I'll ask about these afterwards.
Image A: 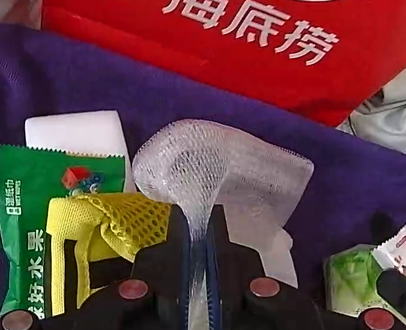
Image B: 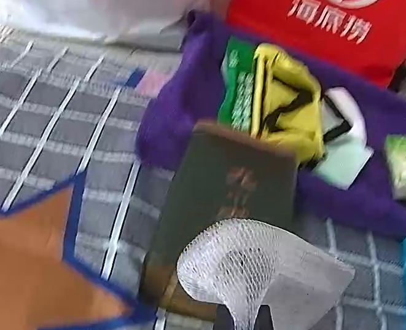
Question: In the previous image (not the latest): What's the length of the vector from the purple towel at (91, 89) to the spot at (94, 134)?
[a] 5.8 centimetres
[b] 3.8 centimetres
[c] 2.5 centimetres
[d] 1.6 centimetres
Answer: b

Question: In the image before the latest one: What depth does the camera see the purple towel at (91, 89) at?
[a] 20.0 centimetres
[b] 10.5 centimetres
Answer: a

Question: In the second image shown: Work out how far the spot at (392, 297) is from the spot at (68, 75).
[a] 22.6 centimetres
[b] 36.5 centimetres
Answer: b

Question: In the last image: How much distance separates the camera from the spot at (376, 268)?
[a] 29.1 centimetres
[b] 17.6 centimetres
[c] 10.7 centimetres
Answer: a

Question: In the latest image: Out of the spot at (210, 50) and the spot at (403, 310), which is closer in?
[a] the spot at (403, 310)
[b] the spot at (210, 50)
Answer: a

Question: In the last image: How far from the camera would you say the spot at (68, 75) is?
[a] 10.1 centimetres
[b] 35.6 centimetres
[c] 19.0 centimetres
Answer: b

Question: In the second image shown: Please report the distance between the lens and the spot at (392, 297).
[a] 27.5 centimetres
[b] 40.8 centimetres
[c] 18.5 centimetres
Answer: a

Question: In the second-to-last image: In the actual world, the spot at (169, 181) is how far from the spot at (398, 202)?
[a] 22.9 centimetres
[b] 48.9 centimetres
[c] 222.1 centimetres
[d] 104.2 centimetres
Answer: a

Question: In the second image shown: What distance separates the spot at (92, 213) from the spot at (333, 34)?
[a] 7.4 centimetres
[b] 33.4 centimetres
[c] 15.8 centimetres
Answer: b

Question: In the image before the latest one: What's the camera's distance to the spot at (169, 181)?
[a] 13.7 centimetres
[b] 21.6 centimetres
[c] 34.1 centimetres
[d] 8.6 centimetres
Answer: a

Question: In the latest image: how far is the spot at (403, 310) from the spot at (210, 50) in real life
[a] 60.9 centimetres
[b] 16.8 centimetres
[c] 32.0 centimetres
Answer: c

